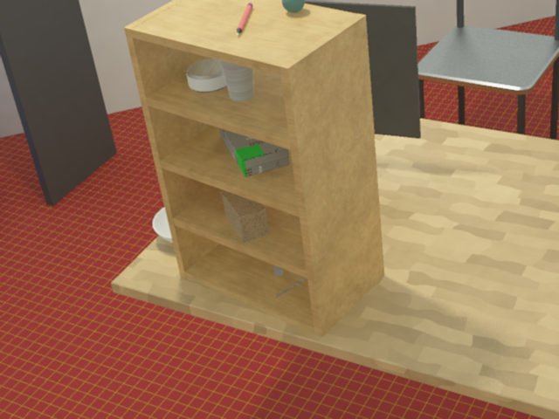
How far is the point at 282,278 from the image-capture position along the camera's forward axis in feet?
6.808

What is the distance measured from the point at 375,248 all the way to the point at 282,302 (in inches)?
8.74

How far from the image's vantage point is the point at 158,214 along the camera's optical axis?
228.3cm

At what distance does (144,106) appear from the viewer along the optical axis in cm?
190.5

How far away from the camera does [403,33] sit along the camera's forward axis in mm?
2169

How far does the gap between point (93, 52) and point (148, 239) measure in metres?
1.112

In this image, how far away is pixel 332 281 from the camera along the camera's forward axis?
1902 mm

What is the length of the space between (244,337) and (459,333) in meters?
1.305

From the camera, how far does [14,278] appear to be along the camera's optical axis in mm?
3508

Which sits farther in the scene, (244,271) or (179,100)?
(244,271)

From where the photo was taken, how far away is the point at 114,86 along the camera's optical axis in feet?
14.466

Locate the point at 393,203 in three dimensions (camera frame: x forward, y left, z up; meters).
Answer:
(2.283, -0.268, 0.013)

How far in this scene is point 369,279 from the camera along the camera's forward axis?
2.018 meters

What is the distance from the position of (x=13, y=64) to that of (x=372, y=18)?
1797mm

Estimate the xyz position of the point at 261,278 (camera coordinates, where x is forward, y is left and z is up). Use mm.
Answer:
(2084, 38, -147)

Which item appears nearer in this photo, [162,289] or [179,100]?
[179,100]

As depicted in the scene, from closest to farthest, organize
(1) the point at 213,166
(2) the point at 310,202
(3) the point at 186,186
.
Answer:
(2) the point at 310,202 → (1) the point at 213,166 → (3) the point at 186,186
